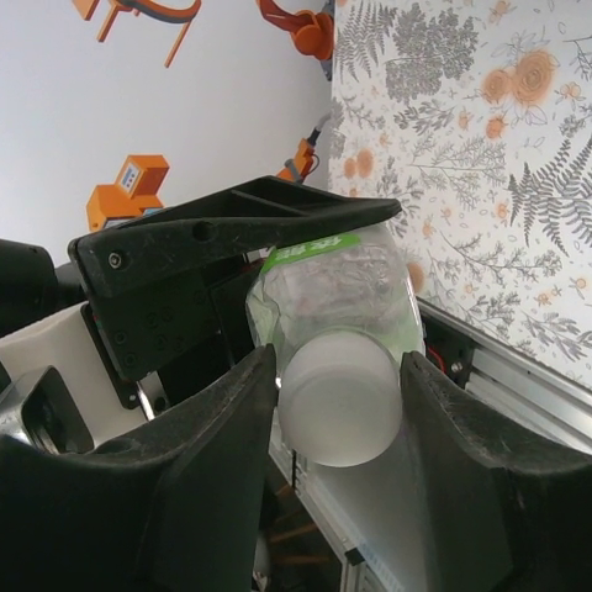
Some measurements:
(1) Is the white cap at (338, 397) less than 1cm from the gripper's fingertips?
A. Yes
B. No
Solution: B.
